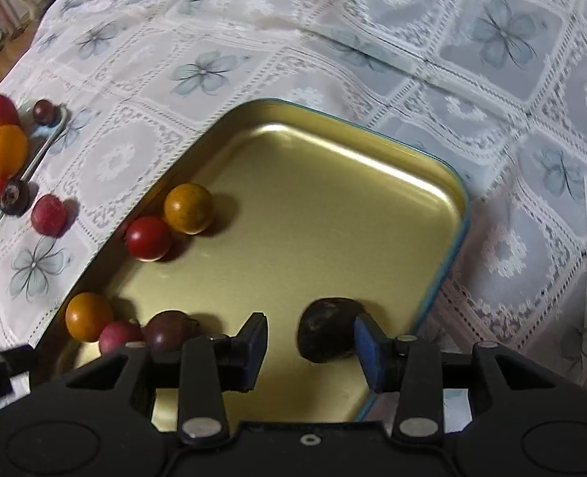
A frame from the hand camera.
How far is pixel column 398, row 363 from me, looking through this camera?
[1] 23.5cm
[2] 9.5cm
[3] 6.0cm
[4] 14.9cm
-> 2
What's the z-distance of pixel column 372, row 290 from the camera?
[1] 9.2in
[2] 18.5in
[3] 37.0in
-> 1
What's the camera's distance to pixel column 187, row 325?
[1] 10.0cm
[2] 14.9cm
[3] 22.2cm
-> 3
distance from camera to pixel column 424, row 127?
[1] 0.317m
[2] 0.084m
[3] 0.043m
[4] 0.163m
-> 1
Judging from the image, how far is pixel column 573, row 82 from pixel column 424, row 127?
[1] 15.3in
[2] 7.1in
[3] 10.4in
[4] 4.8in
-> 2
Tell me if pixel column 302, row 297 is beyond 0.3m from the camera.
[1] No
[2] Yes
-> 1
